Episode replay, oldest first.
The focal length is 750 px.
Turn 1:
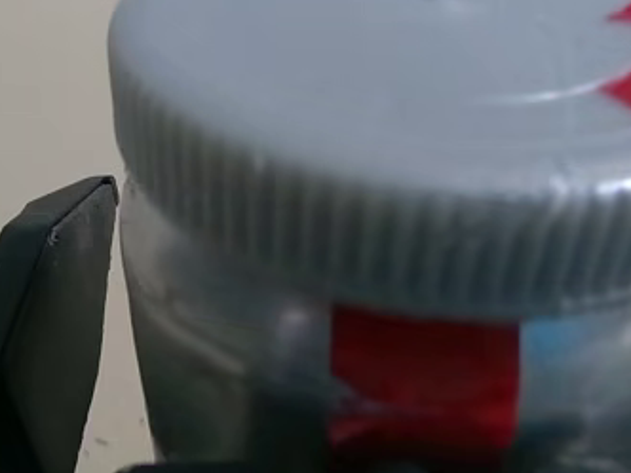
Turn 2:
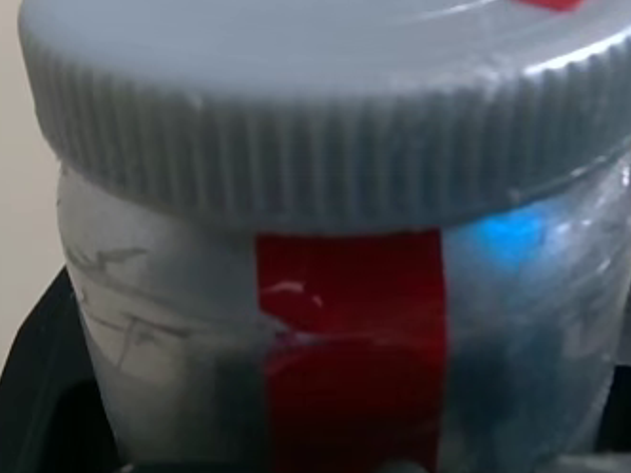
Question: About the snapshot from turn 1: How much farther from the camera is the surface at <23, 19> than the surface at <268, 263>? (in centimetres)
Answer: Looks like 23.0 centimetres.

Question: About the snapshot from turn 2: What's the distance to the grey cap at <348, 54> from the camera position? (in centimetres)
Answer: The depth is 5.5 centimetres.

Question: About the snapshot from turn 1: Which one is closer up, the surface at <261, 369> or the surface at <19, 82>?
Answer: It's the surface at <261, 369>.

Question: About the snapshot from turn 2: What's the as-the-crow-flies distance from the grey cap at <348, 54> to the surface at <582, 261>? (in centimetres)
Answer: They're about 2.9 centimetres apart.

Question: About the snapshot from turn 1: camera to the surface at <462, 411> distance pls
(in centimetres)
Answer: Looks like 6.5 centimetres.

